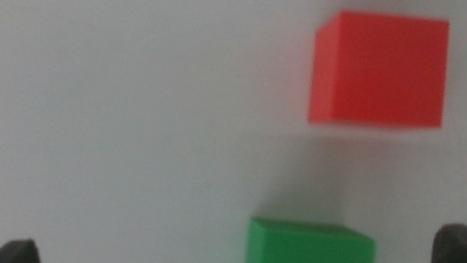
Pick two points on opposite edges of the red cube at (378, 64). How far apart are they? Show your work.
True size ≈ 5.1 cm
Edge pixels: (374, 128), (382, 12)
Size in pixels = √((382 - 374)² + (128 - 12)²) = 116 px
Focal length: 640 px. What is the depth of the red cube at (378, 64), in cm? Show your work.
Distance = focal length · true size / size in pixels = 640 · 5.1 / 116 = 28.1 cm
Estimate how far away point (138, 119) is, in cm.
32.4
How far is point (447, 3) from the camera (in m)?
0.341
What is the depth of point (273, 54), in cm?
33.2
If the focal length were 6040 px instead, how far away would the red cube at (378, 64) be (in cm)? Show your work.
Distance = focal length · true size / size in pixels = 6040 · 5.1 / 116 = 265.6 cm
